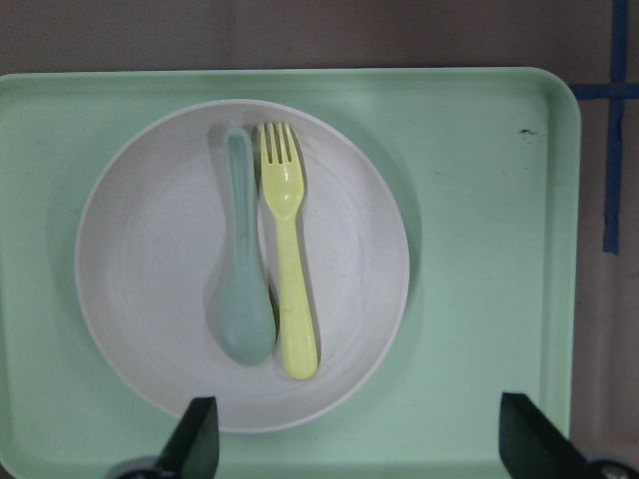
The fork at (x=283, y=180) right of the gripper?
no
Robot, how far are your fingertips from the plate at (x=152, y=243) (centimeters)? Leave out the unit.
18.7
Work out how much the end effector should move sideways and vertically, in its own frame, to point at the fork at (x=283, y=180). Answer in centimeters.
3.7 left, 8.2 up
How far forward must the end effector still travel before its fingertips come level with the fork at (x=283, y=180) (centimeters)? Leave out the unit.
13.2
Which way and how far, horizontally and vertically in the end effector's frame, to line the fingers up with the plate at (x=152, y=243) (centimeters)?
12.0 left, 4.2 up
